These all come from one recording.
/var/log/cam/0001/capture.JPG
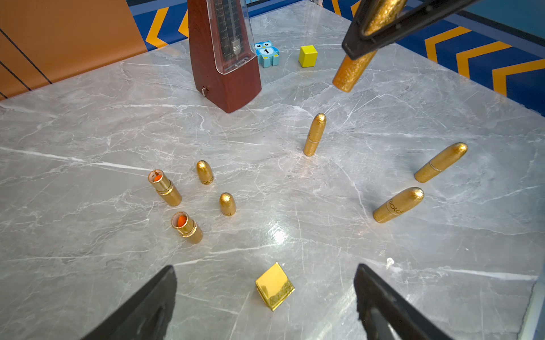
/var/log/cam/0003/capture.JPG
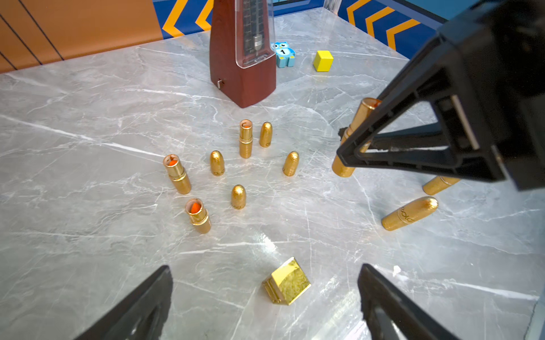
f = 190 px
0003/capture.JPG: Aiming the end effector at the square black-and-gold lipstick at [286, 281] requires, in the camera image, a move down.
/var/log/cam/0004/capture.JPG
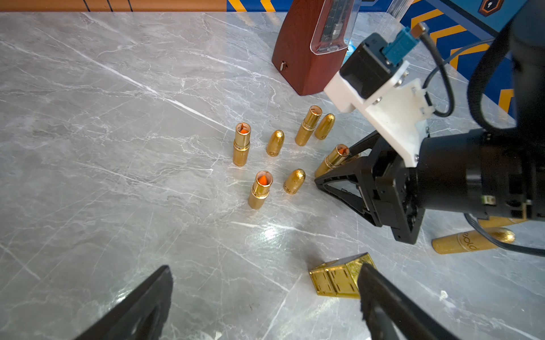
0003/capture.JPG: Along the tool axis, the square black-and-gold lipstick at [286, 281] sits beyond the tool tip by 1.1 in.
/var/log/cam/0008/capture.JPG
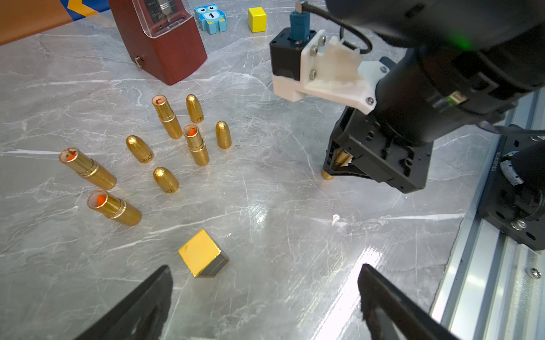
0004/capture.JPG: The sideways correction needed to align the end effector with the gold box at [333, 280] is 2.2 in to the right.
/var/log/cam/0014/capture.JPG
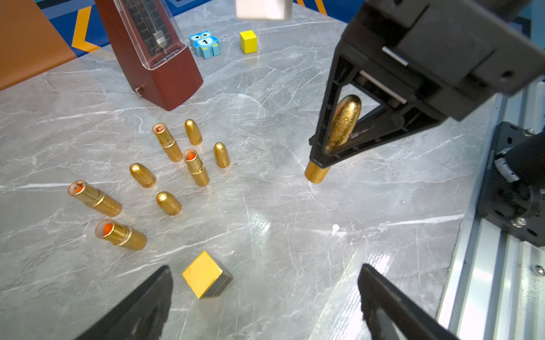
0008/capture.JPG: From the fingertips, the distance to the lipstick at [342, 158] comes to 6.0 in.
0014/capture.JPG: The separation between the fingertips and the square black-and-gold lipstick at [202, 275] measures 2.9 in.
